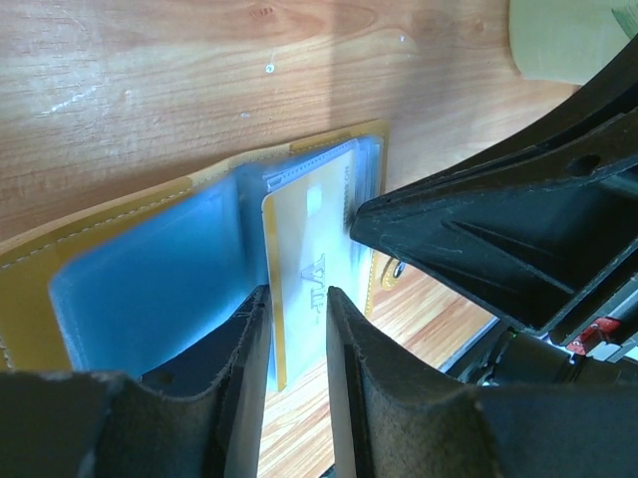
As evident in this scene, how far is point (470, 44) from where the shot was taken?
0.213 metres

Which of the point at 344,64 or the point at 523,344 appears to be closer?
the point at 344,64

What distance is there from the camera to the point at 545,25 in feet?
0.711

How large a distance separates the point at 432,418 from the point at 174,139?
103 mm

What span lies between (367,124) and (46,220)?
0.123 metres

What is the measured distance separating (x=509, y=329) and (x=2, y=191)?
0.446 meters

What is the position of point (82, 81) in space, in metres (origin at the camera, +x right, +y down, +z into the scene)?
(-0.055, -0.037, 0.097)

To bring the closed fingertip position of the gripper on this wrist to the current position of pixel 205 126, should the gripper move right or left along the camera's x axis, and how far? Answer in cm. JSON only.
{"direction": "left", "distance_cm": 2.6}

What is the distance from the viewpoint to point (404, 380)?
0.073 meters

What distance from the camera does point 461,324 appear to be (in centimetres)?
36.8

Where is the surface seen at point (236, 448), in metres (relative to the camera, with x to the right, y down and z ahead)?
(-0.014, 0.036, 0.073)

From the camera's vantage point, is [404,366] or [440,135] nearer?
[404,366]

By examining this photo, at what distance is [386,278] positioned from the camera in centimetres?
24.0

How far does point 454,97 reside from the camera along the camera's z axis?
0.221 meters

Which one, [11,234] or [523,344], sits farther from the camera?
[523,344]

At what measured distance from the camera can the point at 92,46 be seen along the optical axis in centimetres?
9.6

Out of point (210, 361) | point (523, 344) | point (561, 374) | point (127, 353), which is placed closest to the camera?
point (210, 361)

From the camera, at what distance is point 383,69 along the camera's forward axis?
17.3cm

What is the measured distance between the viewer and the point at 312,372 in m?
0.222

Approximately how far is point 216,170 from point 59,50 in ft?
0.172

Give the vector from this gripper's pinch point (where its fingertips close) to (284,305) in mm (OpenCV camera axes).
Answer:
(-5, 5, 9)

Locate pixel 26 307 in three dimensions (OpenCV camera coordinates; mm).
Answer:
(-73, 17, 103)

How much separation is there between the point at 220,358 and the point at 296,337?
0.297 ft

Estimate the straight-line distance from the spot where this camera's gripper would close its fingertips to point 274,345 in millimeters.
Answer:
27

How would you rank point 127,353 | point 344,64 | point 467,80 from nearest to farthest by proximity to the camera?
point 127,353 < point 344,64 < point 467,80

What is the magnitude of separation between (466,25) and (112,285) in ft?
0.625

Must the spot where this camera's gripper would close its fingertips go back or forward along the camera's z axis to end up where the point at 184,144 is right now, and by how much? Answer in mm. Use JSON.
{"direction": "back", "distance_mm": 27}
